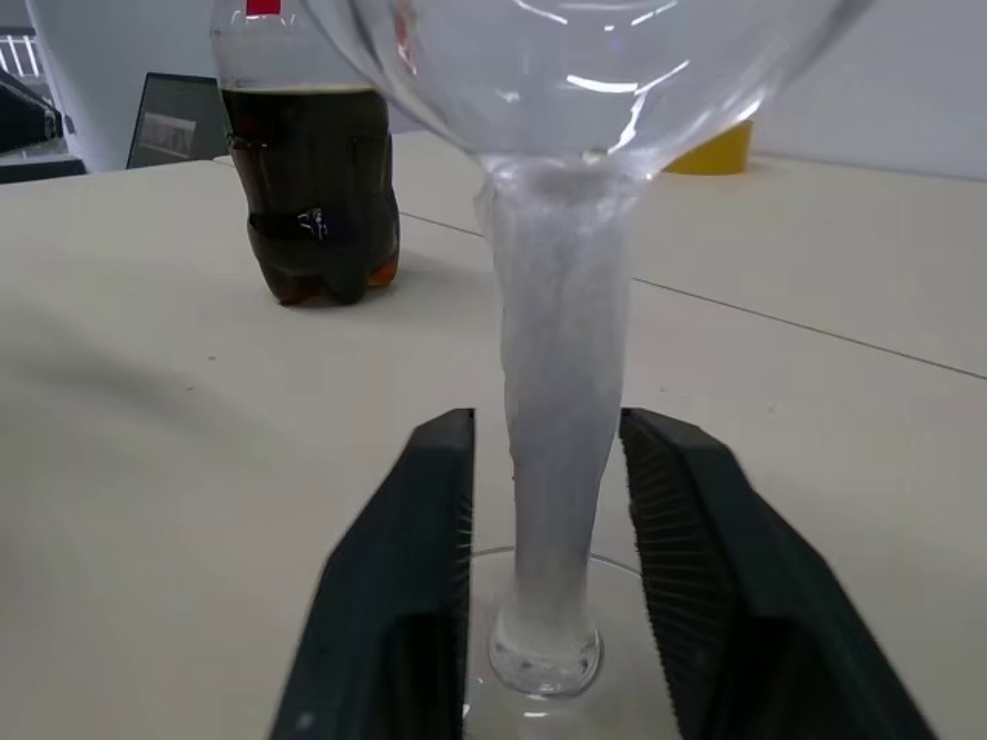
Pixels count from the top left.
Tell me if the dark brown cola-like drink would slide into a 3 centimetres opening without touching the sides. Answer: no
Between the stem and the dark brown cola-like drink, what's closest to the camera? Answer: the stem
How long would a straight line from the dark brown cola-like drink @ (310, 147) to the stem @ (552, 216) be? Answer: about 18.8 centimetres
